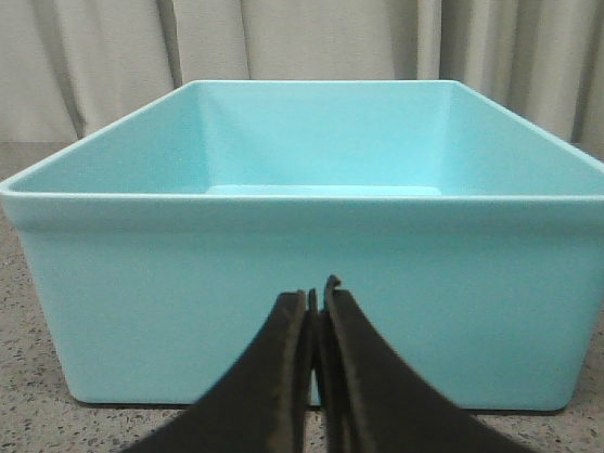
Of the two, pixel 545,389 and pixel 501,176, which one is farther back?
Pixel 501,176 lies farther out.
Give me the depth of pixel 323,28. (Unit: centimetres) A rough figure will do.
Roughly 62cm from the viewpoint.
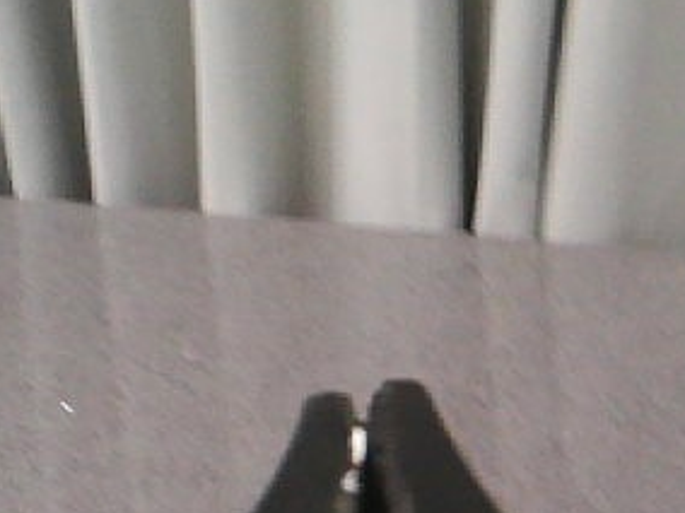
Give me the depth of pixel 625,217. (Unit: centimetres) A rough figure will do.
Roughly 76cm from the viewpoint.
